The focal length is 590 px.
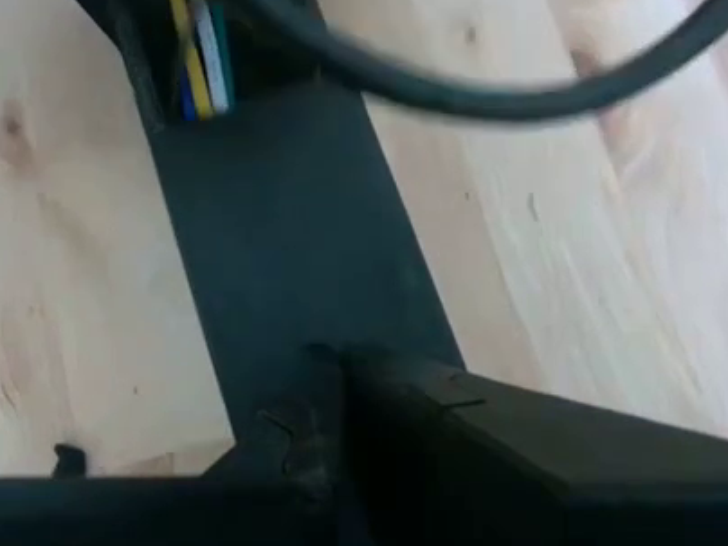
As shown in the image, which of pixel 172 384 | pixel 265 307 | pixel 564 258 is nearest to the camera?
pixel 265 307

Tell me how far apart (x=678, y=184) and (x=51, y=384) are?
0.199 meters

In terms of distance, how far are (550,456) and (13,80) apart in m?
0.197

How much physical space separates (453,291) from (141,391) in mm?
96

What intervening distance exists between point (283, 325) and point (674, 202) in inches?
5.54

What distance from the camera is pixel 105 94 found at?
179 mm

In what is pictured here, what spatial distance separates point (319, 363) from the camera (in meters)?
0.096

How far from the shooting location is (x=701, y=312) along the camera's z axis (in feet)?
0.610

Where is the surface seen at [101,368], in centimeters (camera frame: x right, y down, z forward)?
(-7.7, 2.8, 16.3)

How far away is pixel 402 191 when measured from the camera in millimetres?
183

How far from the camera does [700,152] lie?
0.197 m

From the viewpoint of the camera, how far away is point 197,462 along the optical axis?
0.528ft

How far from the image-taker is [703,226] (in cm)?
19.2

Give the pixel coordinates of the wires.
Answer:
[195,65]

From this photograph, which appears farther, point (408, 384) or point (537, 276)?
point (537, 276)

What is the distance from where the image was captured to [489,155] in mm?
189

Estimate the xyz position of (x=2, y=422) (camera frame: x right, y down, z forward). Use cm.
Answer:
(-10.4, 4.3, 15.7)

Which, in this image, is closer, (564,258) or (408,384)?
(408,384)
